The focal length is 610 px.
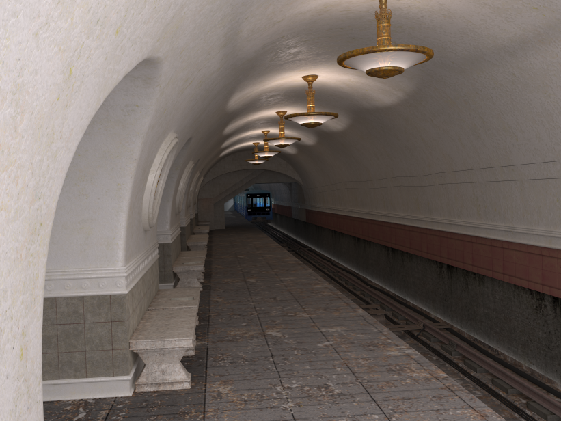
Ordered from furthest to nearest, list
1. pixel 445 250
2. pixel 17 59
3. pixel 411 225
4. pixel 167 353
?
1. pixel 411 225
2. pixel 445 250
3. pixel 167 353
4. pixel 17 59

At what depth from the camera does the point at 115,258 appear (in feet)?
18.7

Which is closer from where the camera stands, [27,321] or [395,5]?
[27,321]

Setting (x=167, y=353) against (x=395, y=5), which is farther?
(x=395, y=5)

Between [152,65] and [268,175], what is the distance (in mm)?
28529

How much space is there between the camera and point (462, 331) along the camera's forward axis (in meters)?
11.9

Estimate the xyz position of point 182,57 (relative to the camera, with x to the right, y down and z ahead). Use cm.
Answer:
(-80, -125, 492)

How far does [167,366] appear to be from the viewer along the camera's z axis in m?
5.92

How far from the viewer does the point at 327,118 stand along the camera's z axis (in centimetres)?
1108

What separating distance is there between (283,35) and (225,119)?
5661 millimetres

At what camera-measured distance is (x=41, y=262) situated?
2902 millimetres

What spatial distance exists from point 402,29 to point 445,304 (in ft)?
22.8

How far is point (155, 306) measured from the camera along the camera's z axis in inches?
298

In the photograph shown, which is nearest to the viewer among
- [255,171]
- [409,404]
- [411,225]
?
[409,404]

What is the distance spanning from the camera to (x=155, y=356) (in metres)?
5.89

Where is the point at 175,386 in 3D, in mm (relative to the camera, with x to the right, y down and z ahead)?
(-1024, 1712, 5882)

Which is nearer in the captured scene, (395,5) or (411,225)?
(395,5)

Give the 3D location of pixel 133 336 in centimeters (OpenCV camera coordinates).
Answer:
(-145, 125, 597)

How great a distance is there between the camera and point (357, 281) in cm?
1778

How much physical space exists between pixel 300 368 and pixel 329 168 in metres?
16.5

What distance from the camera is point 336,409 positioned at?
5233 mm

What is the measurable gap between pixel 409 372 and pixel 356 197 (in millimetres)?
14039

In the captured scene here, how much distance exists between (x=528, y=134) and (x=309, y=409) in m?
5.28
